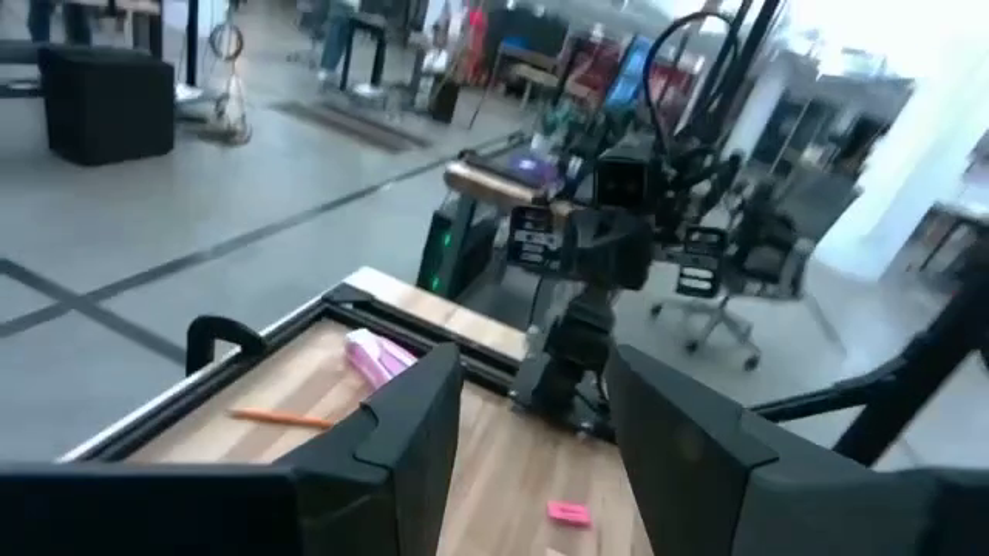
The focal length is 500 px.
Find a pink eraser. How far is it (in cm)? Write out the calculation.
Pixel: (572, 515)
Opposite edges: (548, 510), (589, 517)
Apparent size = sqrt((589 - 548)**2 + (517 - 510)**2) = 42 px
True size ~ 4.8 cm
Distance = focal length * true size / apparent size = 500 * 4.8 / 42 = 57.1 cm
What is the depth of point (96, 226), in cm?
237.3
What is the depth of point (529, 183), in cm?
182.0
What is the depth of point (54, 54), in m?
2.648
